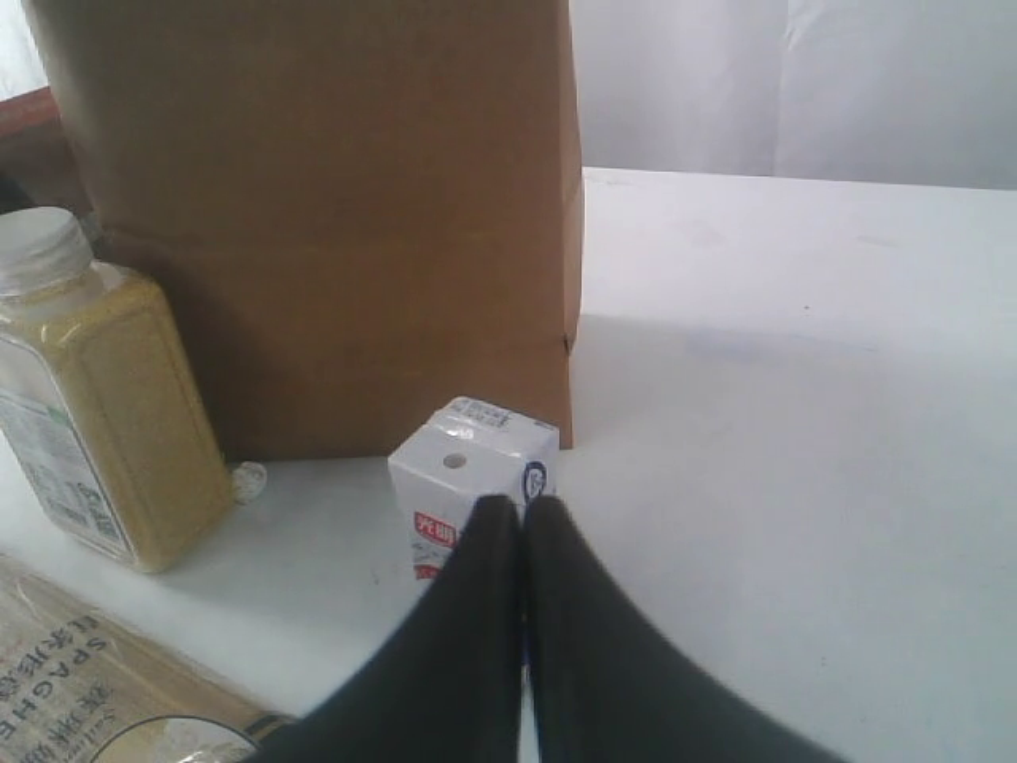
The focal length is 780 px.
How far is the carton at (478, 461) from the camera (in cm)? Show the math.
True size ≈ 5.9 cm
Opposite edges: (403, 517), (535, 420)
Size in the image = √((535 − 403)² + (517 − 420)²) = 164 px
Distance from the camera = focal length × true size / size in the image = 780 × 5.9 / 164 = 28.1 cm
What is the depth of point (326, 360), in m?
0.381
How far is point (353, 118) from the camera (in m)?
0.303
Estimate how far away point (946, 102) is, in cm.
68.3
